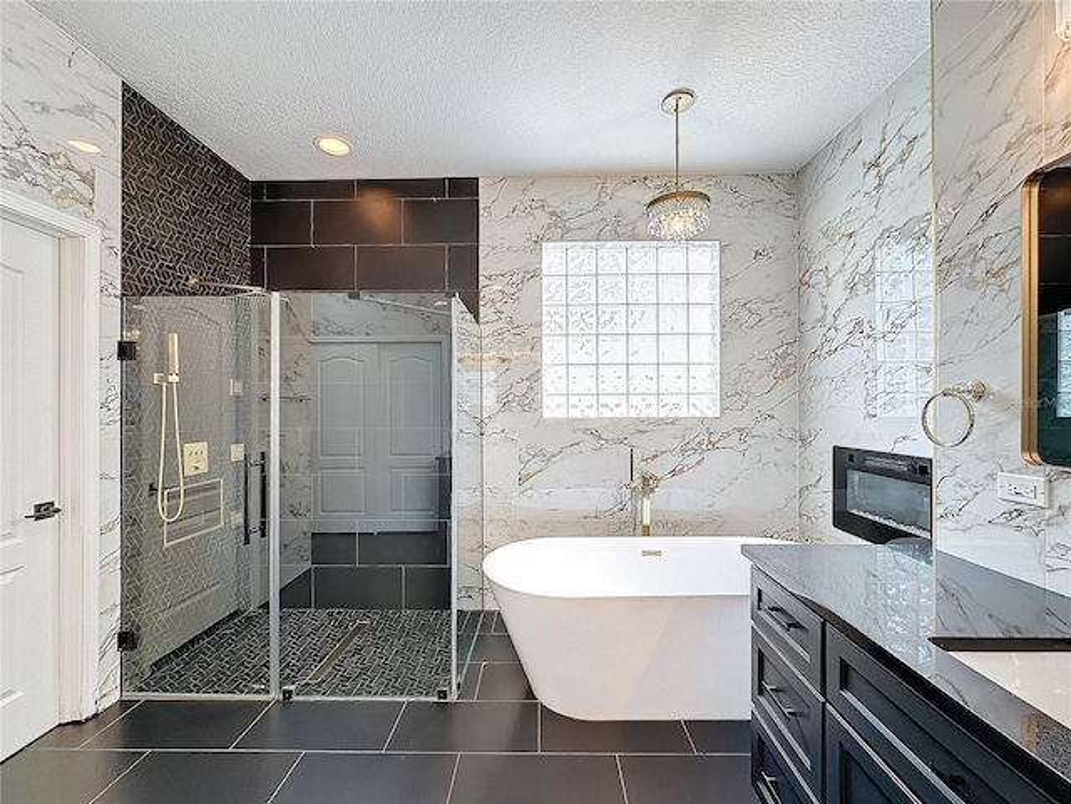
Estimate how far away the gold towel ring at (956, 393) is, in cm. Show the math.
Edge pixels: (952, 385), (952, 448)
Actual size ≈ 17.6 cm
Size in the image = 448 - 385 = 63 px
Focal length ≈ 580 px
Depth = focal length · actual size / size in the image = 580 · 17.6 / 63 = 162.0 cm
